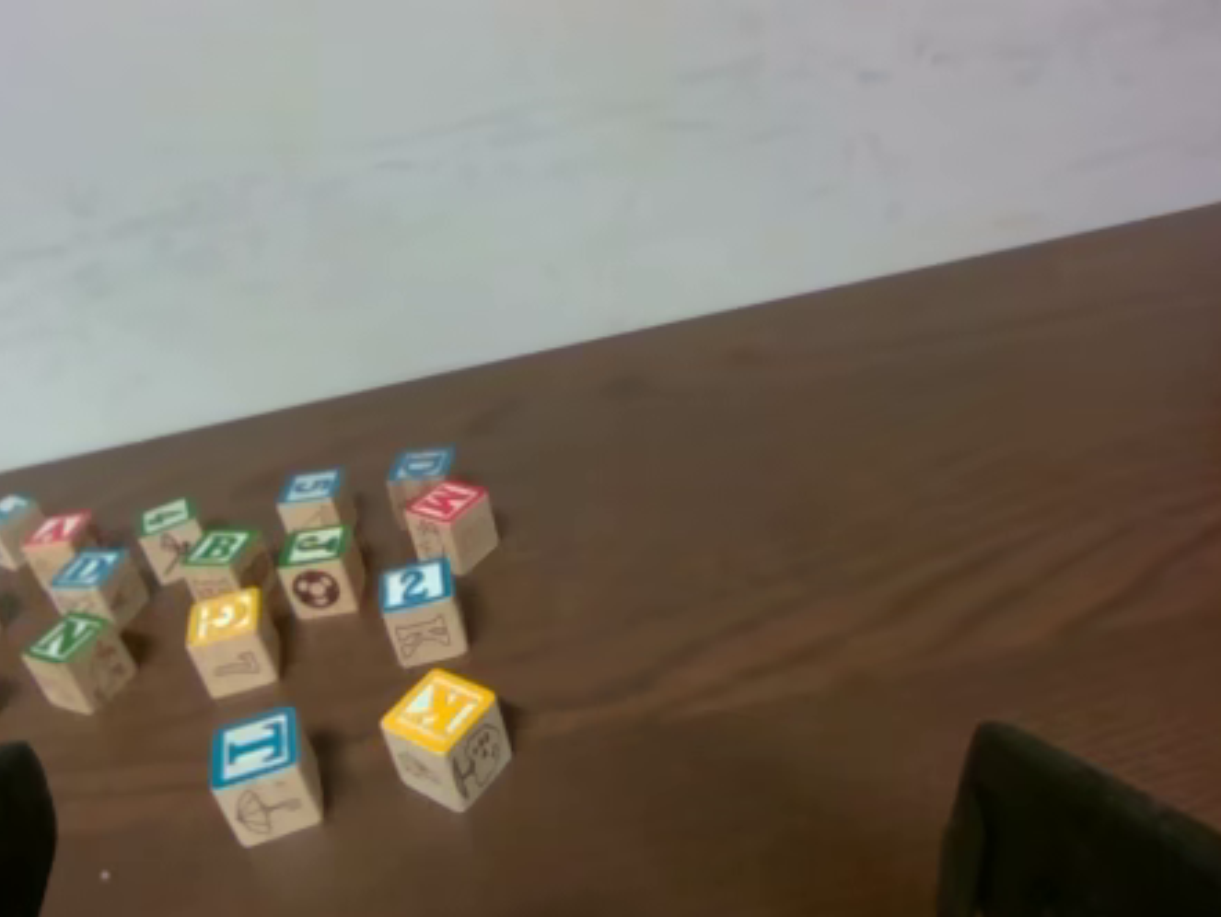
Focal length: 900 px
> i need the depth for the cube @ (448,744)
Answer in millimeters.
approximately 288mm
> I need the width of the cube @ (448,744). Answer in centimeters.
approximately 4.1cm
